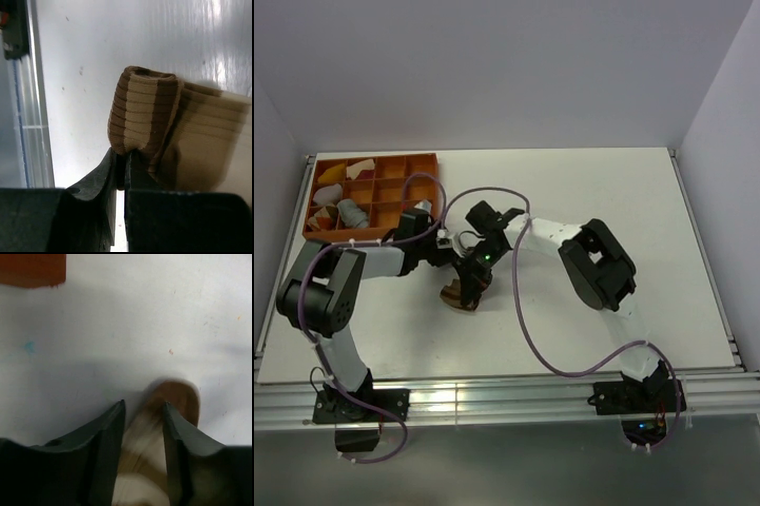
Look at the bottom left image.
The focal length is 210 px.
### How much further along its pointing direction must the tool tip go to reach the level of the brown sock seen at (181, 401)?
2.9 centimetres.

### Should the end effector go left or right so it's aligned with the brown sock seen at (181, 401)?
Right.

